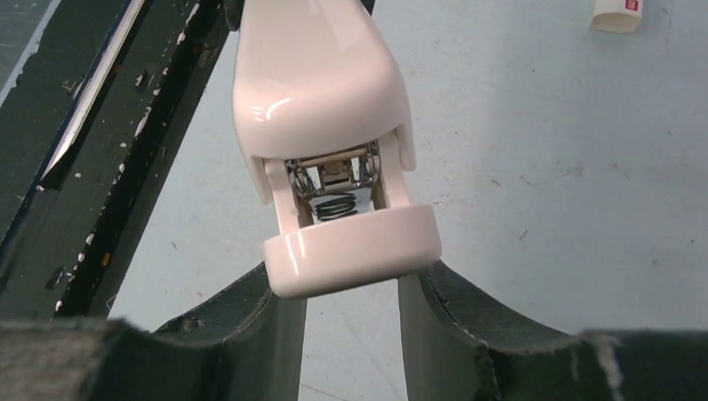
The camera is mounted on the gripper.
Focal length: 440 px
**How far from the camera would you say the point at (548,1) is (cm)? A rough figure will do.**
About 31 centimeters

